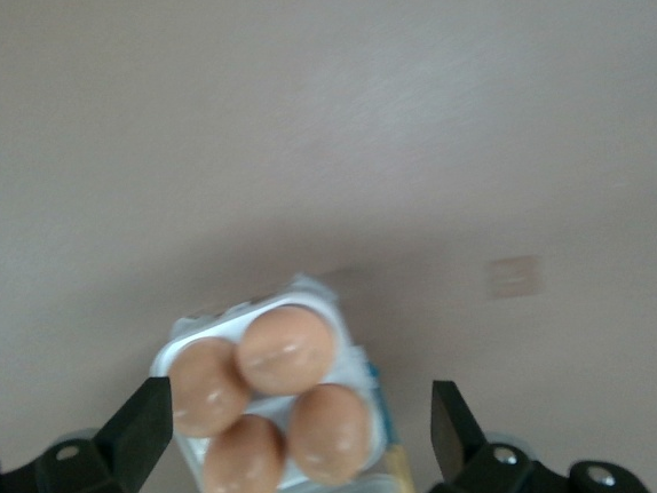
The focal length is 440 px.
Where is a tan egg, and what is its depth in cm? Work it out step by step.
Pixel: (330, 426)
Endpoints: (287, 434), (370, 434)
Span in pixels = 370 - 287 = 83 px
Physical span: about 3.8 cm
Distance from the camera = focal length * physical span / span in pixels = 440 * 3.8 / 83 = 20.1 cm
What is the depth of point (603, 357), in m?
0.257
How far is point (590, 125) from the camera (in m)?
0.243
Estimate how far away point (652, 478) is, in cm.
26.4
